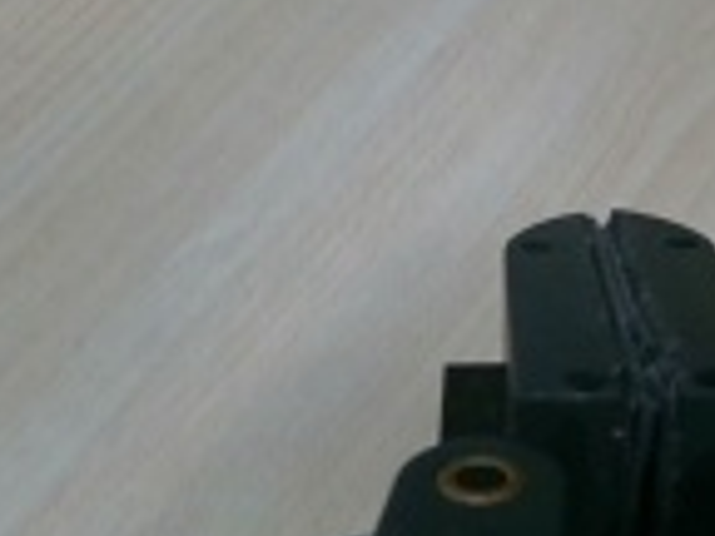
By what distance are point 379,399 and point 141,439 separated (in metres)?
0.028

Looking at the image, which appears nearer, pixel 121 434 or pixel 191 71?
pixel 121 434

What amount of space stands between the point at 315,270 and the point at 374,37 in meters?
0.037

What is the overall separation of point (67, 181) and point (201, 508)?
47mm

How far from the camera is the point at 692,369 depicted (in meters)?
0.076

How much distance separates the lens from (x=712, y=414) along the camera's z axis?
73 mm

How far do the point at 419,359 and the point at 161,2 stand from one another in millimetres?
64

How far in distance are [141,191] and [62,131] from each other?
0.014 meters

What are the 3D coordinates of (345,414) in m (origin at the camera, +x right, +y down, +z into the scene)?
(-0.001, 0.017, 0.130)

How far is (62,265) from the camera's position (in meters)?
0.139

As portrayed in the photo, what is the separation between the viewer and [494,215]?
140mm

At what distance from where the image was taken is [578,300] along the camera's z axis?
0.292 feet

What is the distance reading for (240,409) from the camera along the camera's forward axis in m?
0.131

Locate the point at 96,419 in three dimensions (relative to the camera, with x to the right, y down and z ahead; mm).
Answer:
(-29, 17, 131)

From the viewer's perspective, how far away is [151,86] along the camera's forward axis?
0.150 metres

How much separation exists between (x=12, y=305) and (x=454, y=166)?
57 millimetres

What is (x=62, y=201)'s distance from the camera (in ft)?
0.470

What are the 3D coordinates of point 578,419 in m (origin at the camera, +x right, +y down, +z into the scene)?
(0.016, 0.011, 0.076)

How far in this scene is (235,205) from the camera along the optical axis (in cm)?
14.2

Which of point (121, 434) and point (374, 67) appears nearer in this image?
point (121, 434)
